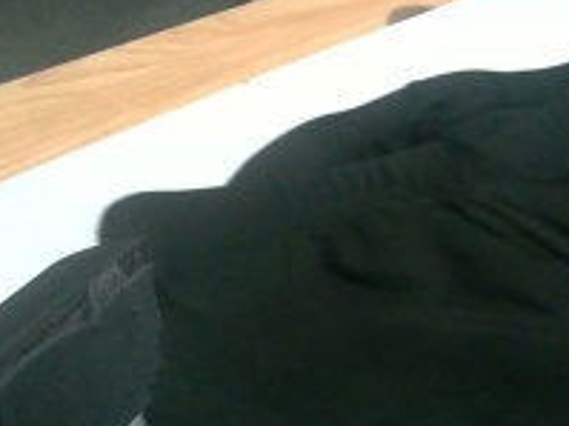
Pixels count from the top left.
depth of the black cloth located at (510,178): 27 cm
pixel (298,112)-pixel (553,233) closer to camera: pixel (553,233)
distance from the black cloth located at (510,178) to pixel (270,327): 13 cm
depth reading for pixel (321,41): 40 cm
camera-nearest of pixel (270,327) and pixel (304,75): pixel (270,327)
greater camera distance (pixel (15,387), pixel (227,221)): pixel (227,221)
dist pixel (298,112) to pixel (227,221): 9 cm
